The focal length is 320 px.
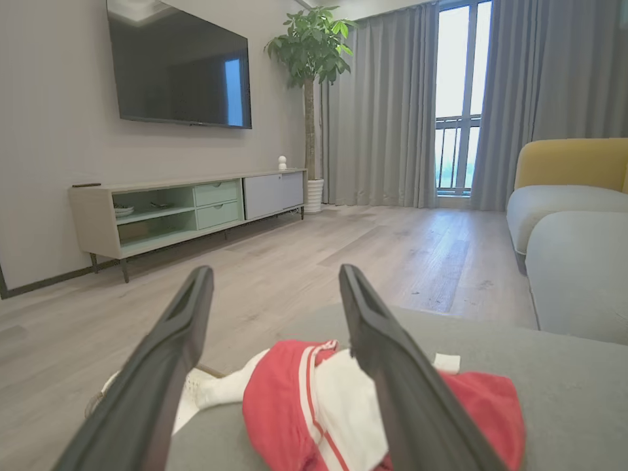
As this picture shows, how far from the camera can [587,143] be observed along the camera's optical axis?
93.89 inches

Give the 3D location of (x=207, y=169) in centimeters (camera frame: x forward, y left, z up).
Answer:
(248.7, 85.1, 52.5)

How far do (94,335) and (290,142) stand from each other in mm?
2812

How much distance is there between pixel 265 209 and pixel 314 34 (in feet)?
5.52

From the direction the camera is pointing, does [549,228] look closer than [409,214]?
Yes

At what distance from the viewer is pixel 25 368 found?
898mm

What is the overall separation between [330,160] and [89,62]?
288.4 cm

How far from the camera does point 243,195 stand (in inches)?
92.75

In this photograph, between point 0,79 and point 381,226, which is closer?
point 0,79

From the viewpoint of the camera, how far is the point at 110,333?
1.12m

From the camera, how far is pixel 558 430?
275 mm

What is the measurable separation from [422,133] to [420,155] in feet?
0.77

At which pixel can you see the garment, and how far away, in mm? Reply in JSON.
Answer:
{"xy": [280, 405], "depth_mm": 265}

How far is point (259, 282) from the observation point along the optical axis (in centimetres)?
161.4

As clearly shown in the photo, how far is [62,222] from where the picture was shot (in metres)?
1.60

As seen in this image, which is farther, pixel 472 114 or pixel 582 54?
pixel 472 114

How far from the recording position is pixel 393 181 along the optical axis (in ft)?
12.74

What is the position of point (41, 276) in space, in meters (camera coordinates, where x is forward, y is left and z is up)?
(1.536, 1.476, -0.219)
